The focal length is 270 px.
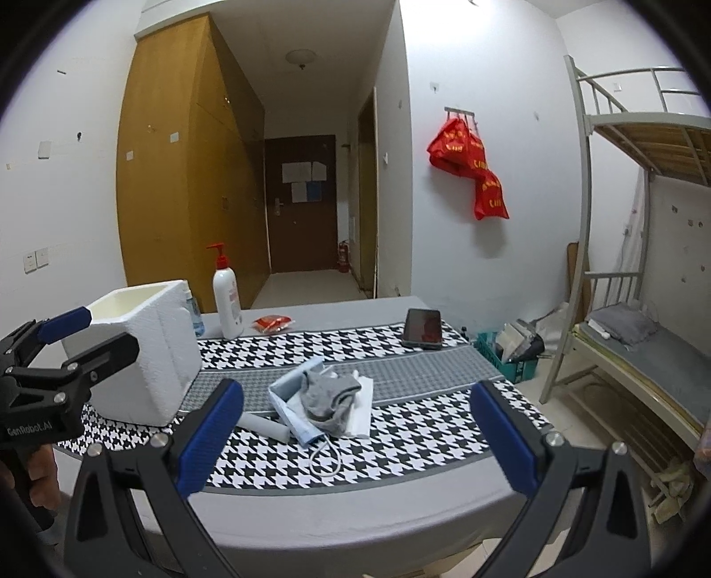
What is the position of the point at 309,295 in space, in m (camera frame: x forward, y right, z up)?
(3.084, -0.535, 0.088)

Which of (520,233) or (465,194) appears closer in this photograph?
(465,194)

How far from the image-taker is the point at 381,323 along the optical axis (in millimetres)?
593

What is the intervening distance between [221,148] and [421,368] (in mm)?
2188

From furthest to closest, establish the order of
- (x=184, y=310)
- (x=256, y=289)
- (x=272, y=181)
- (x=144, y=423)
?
(x=272, y=181) → (x=256, y=289) → (x=184, y=310) → (x=144, y=423)

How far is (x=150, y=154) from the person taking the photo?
3.664 ft

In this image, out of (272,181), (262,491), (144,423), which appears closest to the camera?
(262,491)

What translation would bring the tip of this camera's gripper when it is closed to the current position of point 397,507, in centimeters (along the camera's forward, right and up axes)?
(7.5, 3.9, -16.0)

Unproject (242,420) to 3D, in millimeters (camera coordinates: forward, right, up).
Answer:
(301, -144, -150)

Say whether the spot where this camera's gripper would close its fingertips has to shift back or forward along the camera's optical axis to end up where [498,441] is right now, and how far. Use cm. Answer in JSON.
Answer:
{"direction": "back", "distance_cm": 5.0}

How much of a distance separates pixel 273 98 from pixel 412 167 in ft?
9.652

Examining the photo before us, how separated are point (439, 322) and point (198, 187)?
64.70 inches

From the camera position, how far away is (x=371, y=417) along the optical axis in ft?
1.082

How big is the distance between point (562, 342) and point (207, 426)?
4.941ft

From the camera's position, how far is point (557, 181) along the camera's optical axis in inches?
56.30

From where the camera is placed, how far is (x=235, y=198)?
7.378ft

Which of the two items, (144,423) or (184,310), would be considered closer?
(144,423)

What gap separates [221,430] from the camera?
0.279ft

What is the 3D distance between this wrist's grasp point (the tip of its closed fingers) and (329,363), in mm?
337

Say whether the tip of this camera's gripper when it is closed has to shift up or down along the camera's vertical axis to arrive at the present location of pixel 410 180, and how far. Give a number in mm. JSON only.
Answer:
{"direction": "up", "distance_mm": 706}

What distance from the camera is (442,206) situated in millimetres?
1403

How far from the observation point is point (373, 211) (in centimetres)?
282.6

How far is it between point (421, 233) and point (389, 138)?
78.3 cm

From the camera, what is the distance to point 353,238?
352.6 cm

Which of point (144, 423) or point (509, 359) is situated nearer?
point (144, 423)

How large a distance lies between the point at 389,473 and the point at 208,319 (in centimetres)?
57.9

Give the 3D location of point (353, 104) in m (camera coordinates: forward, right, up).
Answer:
(2.773, -0.025, 2.491)
